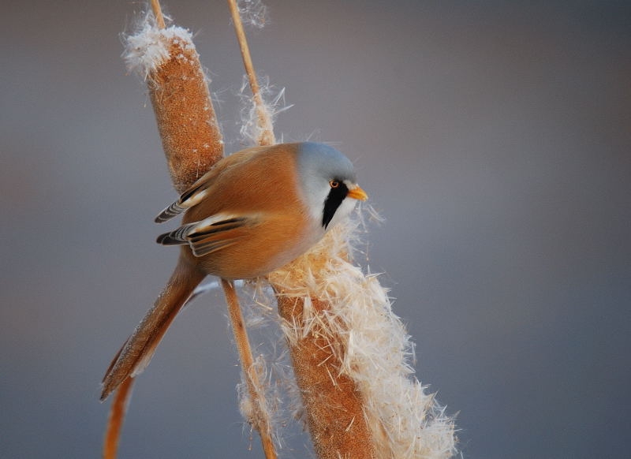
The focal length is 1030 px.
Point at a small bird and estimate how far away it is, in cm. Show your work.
Pixel: (243, 229)
Opposite edges: (101, 395), (333, 149)
Size in pixels = sqrt((333 - 101)^2 + (395 - 149)^2) = 338 px
Real size: about 13.3 cm
Depth = focal length * real size / size in pixels = 1030 * 13.3 / 338 = 40.5 cm
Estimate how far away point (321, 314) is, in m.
0.412
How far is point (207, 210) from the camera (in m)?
0.410
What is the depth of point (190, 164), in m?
0.427
